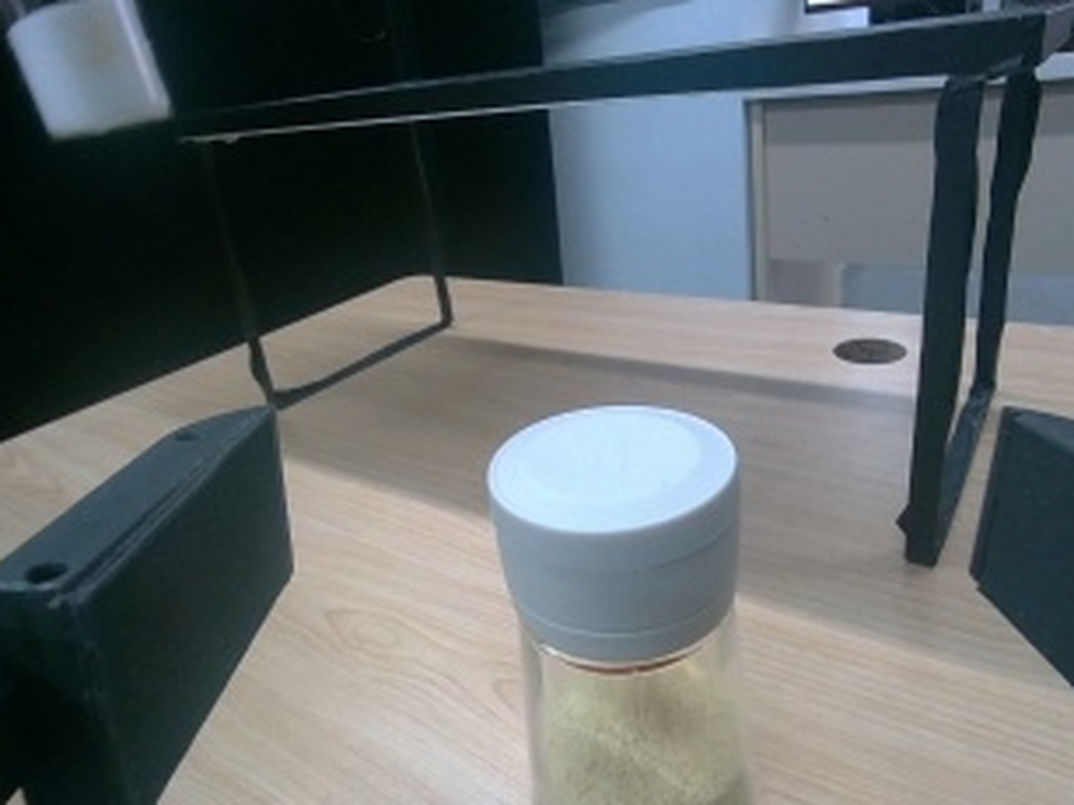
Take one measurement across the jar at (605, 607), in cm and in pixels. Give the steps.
Physical size ≈ 5.8 cm
Edges: (518, 611), (731, 602)
Apparent size = √((731 − 518)² + (611 − 602)²) = 213 px
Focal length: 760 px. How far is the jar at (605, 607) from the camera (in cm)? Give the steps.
Depth = focal length × physical size ÷ apparent size = 760 × 5.8 ÷ 213 = 20.7 cm
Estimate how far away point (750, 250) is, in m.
1.890
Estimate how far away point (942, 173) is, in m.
0.322
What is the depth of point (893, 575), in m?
0.387
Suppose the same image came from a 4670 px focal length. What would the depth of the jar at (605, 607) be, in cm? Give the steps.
Depth = focal length × physical size ÷ apparent size = 4670 × 5.8 ÷ 213 = 127.2 cm
